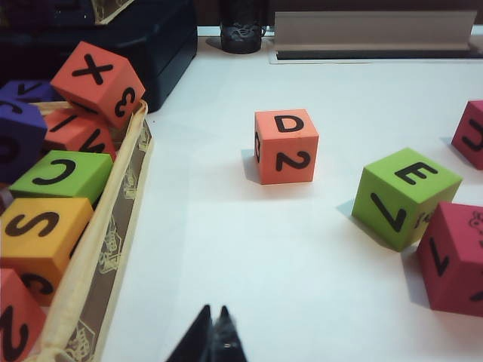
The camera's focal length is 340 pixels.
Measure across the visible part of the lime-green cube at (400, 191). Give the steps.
True span ≈ 7.1 cm
Edge pixels: (370, 229), (428, 158)
Apparent span = √((428 - 370)² + (229 - 158)²) = 92 px
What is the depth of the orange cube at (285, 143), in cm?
32.6
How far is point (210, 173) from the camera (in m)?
0.34
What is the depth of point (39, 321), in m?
0.21
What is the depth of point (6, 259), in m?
0.19
